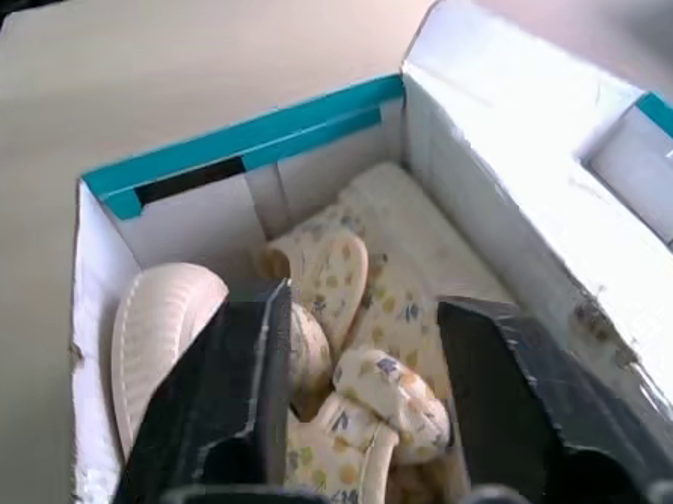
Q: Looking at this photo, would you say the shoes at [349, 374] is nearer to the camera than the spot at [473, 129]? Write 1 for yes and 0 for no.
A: 1
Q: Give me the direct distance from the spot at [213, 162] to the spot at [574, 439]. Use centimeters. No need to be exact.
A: 18 cm
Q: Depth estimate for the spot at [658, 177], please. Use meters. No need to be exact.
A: 0.28 m
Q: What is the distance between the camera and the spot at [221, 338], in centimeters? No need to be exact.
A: 8 cm
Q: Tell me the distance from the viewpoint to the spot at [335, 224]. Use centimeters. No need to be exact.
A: 23 cm
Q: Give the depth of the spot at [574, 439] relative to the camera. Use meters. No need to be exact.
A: 0.07 m
